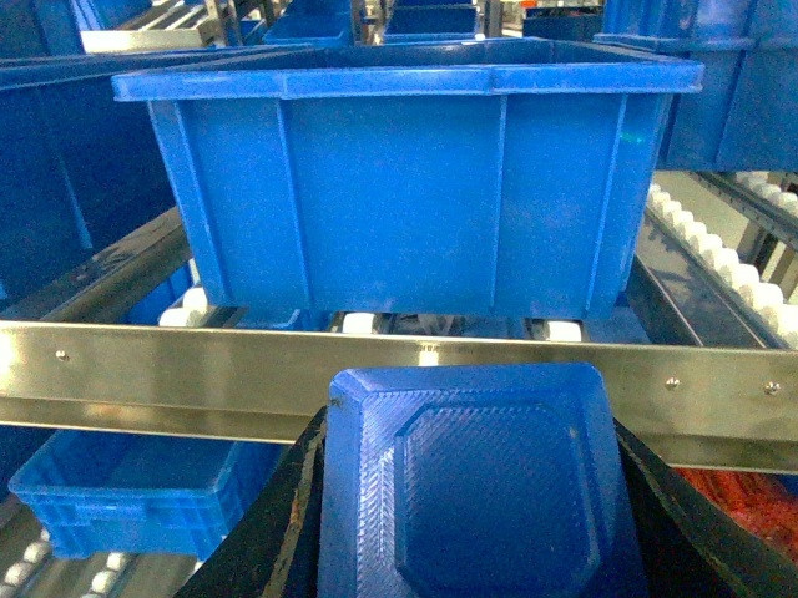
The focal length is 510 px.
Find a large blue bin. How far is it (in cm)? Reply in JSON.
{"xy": [399, 187], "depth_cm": 32.3}
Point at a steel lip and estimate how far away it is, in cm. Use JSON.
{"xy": [151, 375], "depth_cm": 36.2}
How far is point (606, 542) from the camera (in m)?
0.08
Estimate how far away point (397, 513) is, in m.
0.07
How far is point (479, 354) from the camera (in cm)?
32.2
